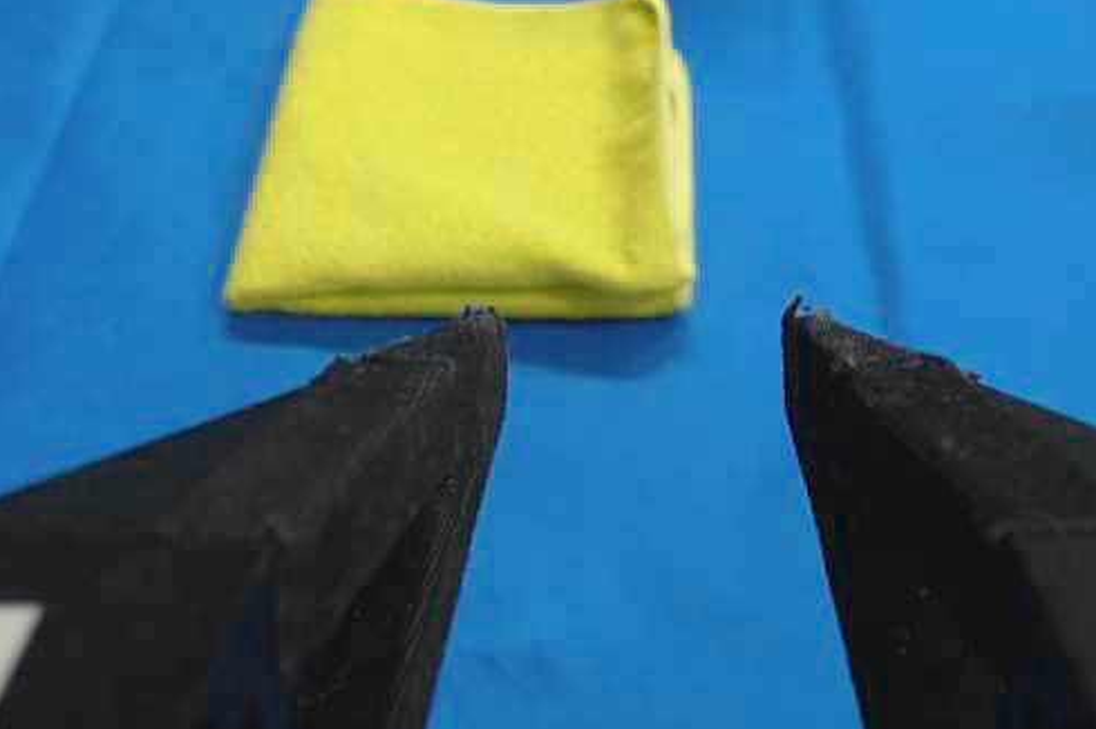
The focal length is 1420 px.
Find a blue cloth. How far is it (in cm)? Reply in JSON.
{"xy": [996, 99], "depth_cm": 53.4}
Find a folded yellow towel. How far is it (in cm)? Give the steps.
Location: (470, 150)
Opposite edges: (265, 145), (692, 145)
Size in pixels = 692 − 265 = 427 px
True size ≈ 14.3 cm
Distance = focal length × true size / size in pixels = 1420 × 14.3 / 427 = 47.6 cm
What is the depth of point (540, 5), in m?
0.522
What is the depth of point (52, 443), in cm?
40.0
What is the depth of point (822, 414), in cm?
13.7
